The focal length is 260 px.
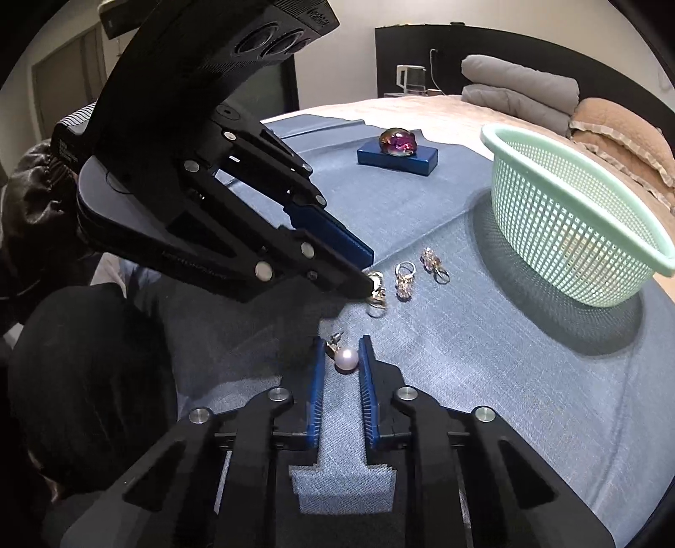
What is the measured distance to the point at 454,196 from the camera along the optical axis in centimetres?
22.0

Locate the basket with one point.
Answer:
[591, 236]

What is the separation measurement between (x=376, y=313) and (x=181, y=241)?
4.00 inches

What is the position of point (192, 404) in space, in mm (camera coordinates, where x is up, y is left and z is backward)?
(-68, 78, -114)

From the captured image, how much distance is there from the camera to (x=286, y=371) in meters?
0.120

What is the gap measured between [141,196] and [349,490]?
130 millimetres

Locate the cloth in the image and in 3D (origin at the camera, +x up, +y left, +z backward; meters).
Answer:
[485, 380], at (-0.049, -0.073, -0.105)

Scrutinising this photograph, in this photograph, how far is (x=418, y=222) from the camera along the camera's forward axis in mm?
192

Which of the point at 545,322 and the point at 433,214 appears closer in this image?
the point at 545,322

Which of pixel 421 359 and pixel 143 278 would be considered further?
pixel 143 278

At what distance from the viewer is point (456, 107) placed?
29.89 inches

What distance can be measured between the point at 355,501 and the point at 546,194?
16.9 centimetres

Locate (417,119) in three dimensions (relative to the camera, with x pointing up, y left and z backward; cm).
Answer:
(37.0, -18.5, -49.3)

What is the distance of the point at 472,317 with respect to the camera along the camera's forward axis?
0.132 meters

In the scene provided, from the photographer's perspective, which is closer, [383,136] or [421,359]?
[421,359]

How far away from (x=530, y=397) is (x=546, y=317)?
0.060 metres

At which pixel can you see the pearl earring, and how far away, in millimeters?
(347, 361), 114 millimeters

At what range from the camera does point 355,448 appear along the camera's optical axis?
0.092 metres

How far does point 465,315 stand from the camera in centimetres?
13.4

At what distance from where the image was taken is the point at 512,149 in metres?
0.114
